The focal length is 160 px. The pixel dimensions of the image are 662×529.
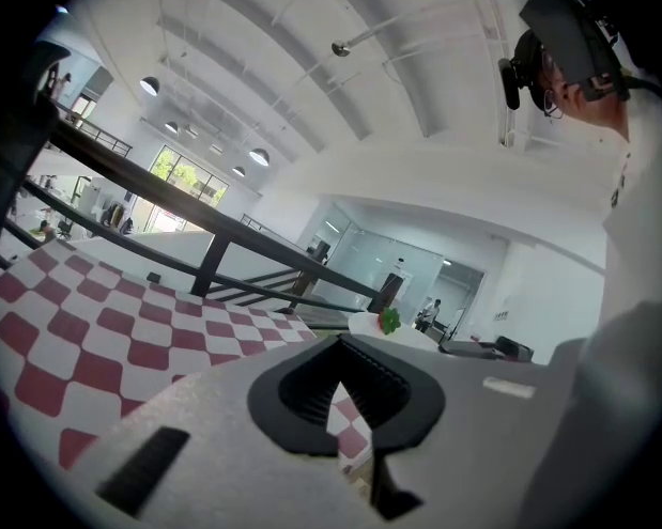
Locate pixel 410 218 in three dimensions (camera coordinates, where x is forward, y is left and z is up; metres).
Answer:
(4.248, -2.255, 1.307)

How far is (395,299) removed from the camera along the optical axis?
3932 mm

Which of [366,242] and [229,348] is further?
[366,242]

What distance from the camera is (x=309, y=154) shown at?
4.722 m

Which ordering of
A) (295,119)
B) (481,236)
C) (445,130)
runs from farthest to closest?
(295,119) > (481,236) > (445,130)

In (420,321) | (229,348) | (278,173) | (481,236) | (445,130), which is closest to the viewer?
(229,348)

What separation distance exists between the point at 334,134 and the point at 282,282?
3.962 m

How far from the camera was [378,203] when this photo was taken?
2.606 metres

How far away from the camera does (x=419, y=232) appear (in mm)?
4029

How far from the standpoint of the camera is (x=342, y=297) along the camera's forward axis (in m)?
4.849

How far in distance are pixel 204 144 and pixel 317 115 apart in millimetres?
4577

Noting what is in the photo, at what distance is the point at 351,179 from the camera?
302.8cm

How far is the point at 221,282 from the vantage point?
0.637 meters

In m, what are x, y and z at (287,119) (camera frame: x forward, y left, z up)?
(3.336, 1.176, 3.853)

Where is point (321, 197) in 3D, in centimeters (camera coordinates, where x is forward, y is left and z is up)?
(380.2, 23.9, 166.1)

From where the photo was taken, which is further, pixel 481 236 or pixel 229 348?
pixel 481 236

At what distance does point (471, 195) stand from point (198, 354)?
264.3 centimetres

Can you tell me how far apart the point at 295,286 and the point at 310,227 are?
175.3 centimetres

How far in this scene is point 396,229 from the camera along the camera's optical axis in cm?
449.2

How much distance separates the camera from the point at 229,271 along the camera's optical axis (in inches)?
80.28

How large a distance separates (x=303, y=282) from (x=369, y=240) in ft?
9.317

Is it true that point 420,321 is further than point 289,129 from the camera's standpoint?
Yes

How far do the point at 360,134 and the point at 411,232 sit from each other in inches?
112.92
